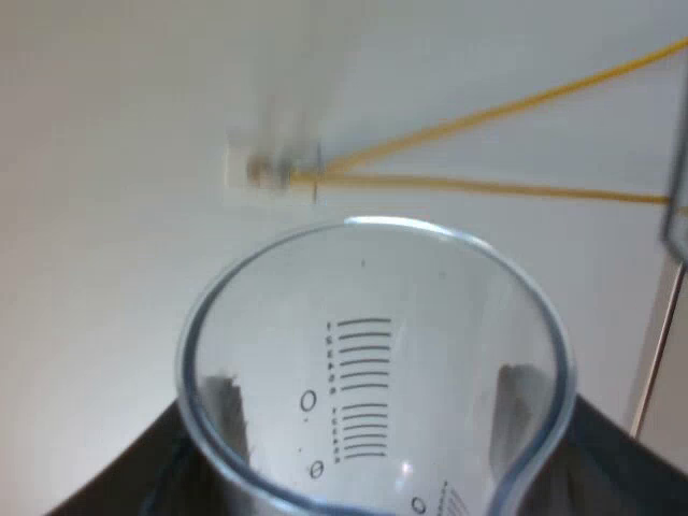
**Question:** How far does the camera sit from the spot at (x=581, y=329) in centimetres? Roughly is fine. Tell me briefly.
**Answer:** Estimated at 92 cm.

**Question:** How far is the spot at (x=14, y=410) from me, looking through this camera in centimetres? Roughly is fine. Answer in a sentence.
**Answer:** The camera is 87 cm from the spot at (x=14, y=410).

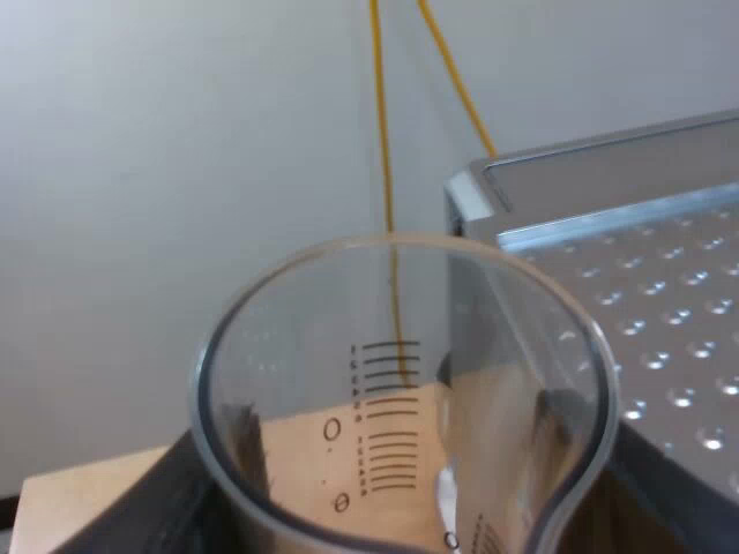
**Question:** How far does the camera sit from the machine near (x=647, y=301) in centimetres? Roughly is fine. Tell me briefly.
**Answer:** Estimated at 27 cm.

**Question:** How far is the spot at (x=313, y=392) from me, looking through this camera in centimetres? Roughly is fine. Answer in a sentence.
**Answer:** The camera is 12 cm from the spot at (x=313, y=392).

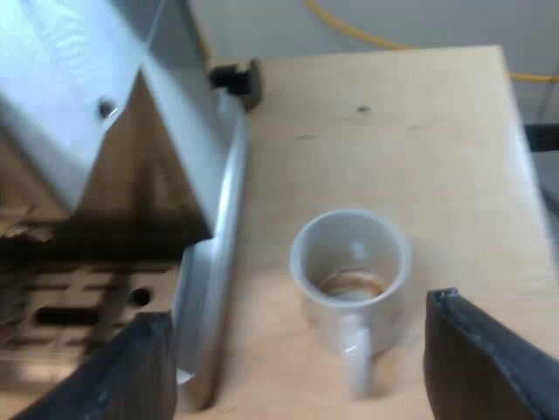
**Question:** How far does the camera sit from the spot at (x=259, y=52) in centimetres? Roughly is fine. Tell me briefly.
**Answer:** Estimated at 120 cm.

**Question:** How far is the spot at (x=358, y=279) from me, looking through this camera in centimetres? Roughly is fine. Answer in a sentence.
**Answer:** The camera is 45 cm from the spot at (x=358, y=279).

